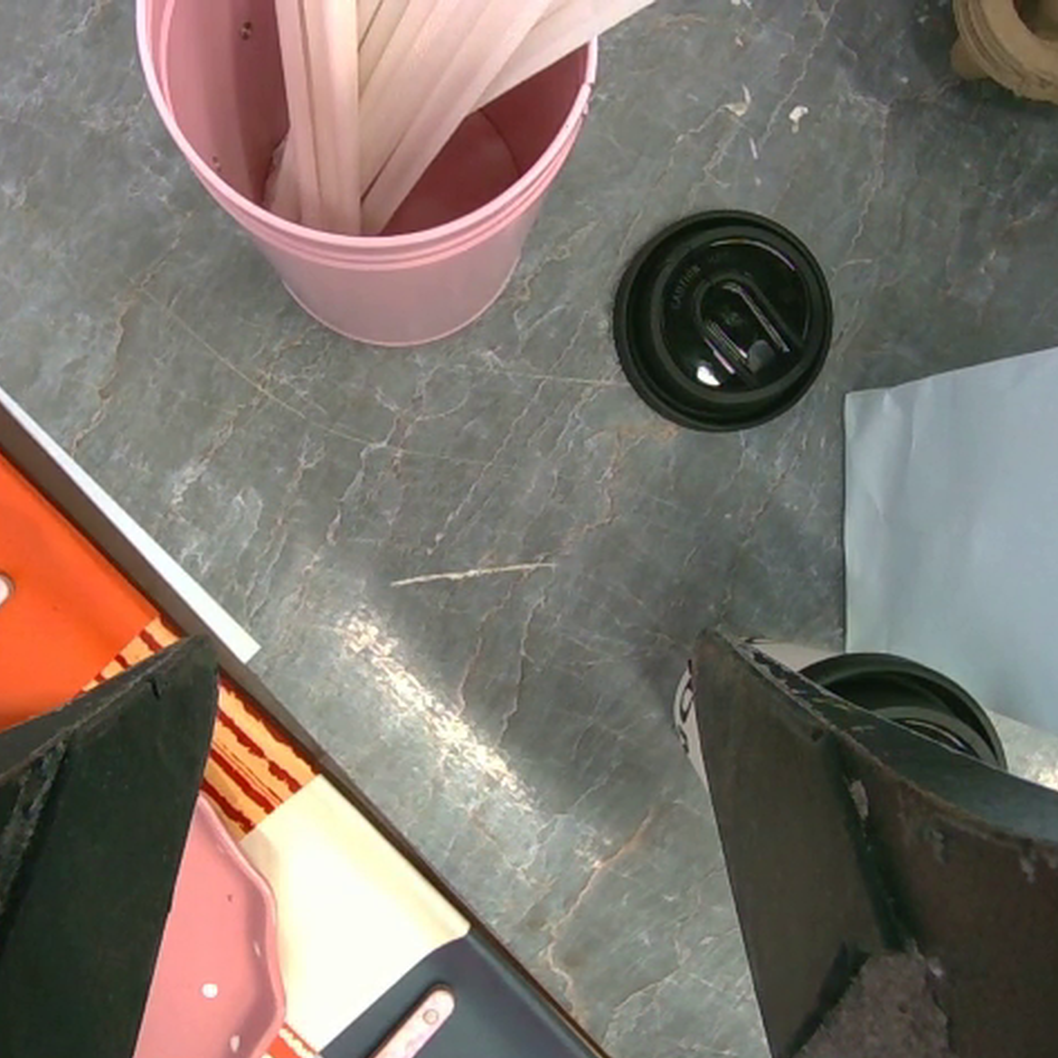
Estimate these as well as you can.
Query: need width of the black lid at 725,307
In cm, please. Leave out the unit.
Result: 8.4
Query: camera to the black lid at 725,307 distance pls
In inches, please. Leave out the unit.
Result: 13.6
